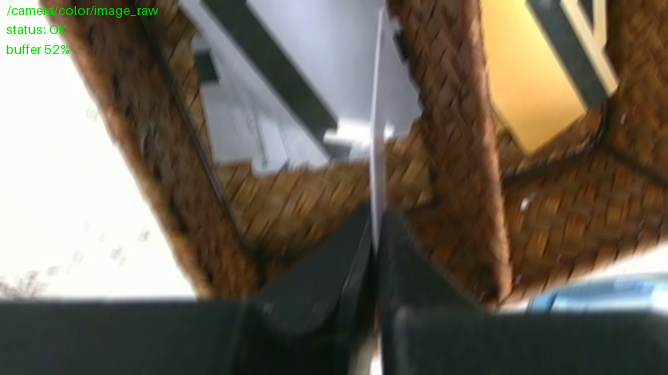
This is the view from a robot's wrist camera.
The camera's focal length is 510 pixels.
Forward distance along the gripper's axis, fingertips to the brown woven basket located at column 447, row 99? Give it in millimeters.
51 mm.

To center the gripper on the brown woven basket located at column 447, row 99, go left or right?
Right.

